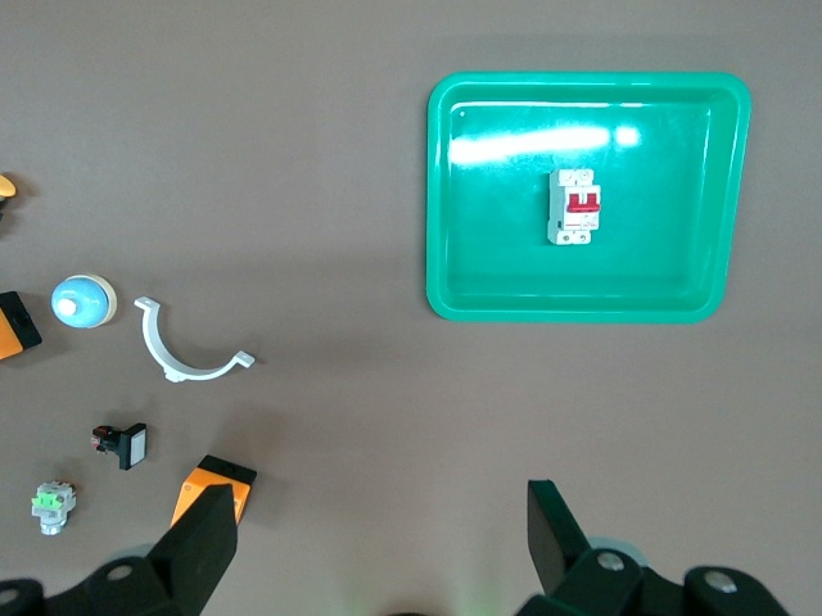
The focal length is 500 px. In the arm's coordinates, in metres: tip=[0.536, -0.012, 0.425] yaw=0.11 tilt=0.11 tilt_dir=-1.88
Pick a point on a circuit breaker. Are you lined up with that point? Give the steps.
Circuit breaker: at (574, 198)
Spot straight below the gripper: (416, 282)
Offset right in the picture ≈ 0.160 m
Offset up in the picture ≈ 0.095 m
Picture right, in the arm's axes = (cos(yaw), sin(yaw)) = (cos(0.11), sin(0.11)) = (0.994, 0.110)
Picture up, in the arm's axes = (-sin(yaw), cos(yaw)) = (-0.110, 0.994)
Move = offset right × picture right + offset up × picture up = 0.160 × (0.994, 0.110) + 0.095 × (-0.110, 0.994) = (0.149, 0.112) m
New position = tip + move = (0.536, -0.012) + (0.149, 0.112) = (0.685, 0.100) m
Distance to move = √(0.149² + 0.112²) = 0.186 m
Lined up (within 0.02 m)? 0.186 ≥ 0.02, so no
